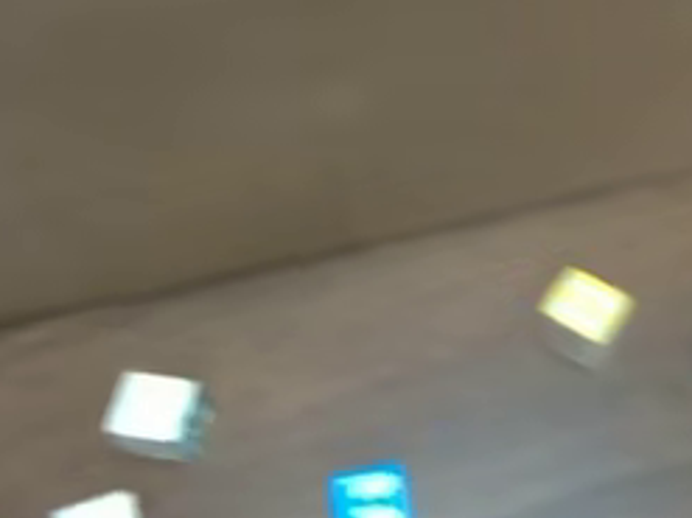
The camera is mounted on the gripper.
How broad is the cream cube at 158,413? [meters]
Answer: 0.04 meters
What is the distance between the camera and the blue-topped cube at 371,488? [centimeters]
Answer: 39 centimeters
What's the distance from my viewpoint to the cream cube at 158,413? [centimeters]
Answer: 41 centimeters
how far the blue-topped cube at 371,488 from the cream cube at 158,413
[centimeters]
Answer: 10 centimeters
